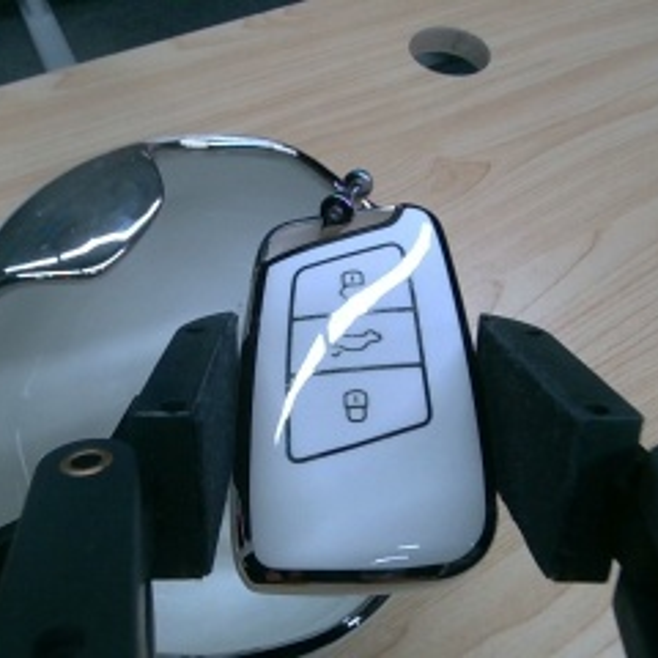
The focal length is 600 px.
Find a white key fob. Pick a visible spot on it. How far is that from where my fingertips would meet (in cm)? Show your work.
Where the fingertips would meet: pixel (349, 368), depth ≈ 11.4 cm
White key fob: pixel (366, 511), depth ≈ 8.7 cm
Forward = object depth - fingertip depth = 8.7 - 11.4 = -2.7 cm
Right of the fingertips ≈ 0.0 cm
Down from the fingertips ≈ 1.9 cm
Total distance = √(forward² + right² + down²) = √((-2.7)² + 0.0² + 1.9²) = 3.3 cm
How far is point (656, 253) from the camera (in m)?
0.284
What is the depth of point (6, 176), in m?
0.289
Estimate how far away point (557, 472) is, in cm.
7.4
